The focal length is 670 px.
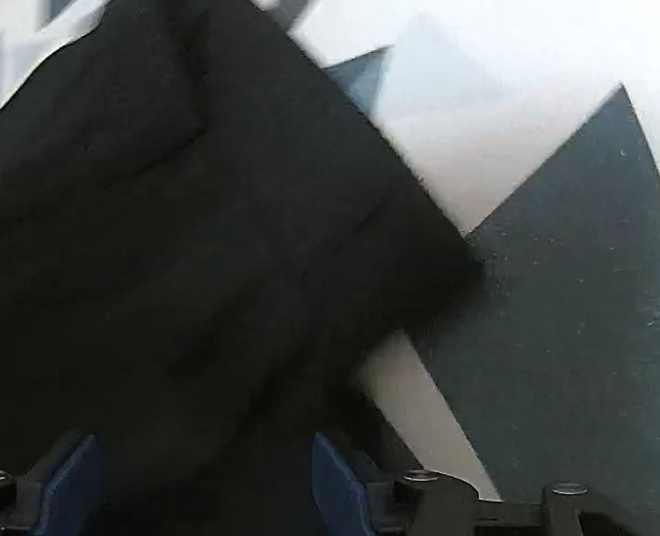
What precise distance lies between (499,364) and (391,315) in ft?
0.12

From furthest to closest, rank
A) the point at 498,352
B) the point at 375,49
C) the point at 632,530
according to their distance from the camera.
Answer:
the point at 375,49, the point at 498,352, the point at 632,530

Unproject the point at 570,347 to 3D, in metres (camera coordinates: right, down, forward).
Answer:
(0.073, 0.023, 0.199)

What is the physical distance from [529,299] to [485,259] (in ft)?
0.07

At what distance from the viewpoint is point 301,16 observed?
31.6 centimetres

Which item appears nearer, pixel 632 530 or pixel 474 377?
pixel 632 530

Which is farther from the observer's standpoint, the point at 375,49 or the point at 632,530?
the point at 375,49

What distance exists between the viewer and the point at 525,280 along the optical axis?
0.703 feet

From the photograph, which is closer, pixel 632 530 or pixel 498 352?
pixel 632 530

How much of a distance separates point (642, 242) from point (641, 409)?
0.05 m

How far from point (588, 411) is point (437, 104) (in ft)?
0.42

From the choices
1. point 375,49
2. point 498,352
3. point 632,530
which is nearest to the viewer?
point 632,530

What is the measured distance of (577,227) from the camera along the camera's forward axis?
21.0 cm

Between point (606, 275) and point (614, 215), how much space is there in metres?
0.02

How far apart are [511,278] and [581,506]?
134 mm

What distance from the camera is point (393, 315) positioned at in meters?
0.22

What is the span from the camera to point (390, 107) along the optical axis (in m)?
0.27

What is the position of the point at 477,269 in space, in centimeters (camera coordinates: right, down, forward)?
(4.9, 0.0, 22.3)

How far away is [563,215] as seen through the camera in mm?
214

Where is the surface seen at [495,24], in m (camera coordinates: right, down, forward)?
(0.067, -0.094, 0.252)

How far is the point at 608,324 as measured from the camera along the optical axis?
0.19 m

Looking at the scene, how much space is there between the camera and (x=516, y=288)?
0.707 ft

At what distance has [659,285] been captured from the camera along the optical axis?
0.620ft
